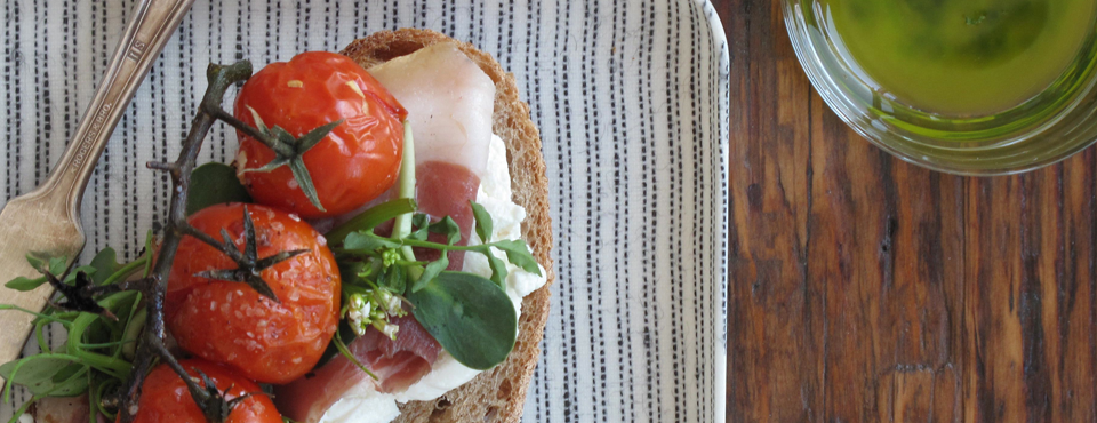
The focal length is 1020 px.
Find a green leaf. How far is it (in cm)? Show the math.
Location: (467, 318)
Edge pixels: (424, 287), (510, 350)
Size in the image = √((510 − 424)² + (350 − 287)²) = 107 px
Physical size ≈ 2.1 cm
Depth = focal length × physical size / size in the image = 1020 × 2.1 / 107 = 20.0 cm
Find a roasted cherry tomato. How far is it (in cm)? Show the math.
Location: (249, 311)
Edge pixels: (181, 245), (327, 345)
Size in the image = √((327 − 181)² + (345 − 245)²) = 177 px
Physical size ≈ 3.2 cm
Depth = focal length × physical size / size in the image = 1020 × 3.2 / 177 = 18.4 cm
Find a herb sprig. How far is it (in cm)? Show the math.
Location: (430, 284)
Edge pixels: (336, 229), (517, 334)
Size in the image = √((517 − 336)² + (334 − 229)²) = 209 px
Physical size ≈ 4.1 cm
Depth = focal length × physical size / size in the image = 1020 × 4.1 / 209 = 20.0 cm
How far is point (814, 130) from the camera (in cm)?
25.7
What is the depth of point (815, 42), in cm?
25.4
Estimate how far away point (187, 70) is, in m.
0.251
